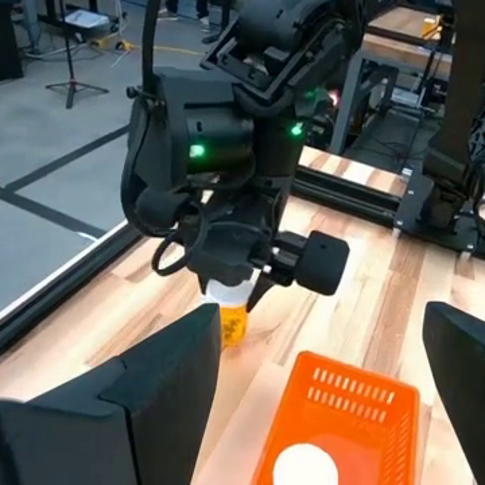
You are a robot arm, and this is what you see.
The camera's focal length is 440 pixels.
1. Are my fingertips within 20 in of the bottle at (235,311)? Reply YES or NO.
YES
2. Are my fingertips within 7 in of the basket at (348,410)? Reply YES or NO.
NO
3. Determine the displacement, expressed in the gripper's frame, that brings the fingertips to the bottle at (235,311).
2.4 in left; 5.8 in down; 10.8 in forward
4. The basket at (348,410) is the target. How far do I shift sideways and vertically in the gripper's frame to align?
1.8 in right; 9.1 in down
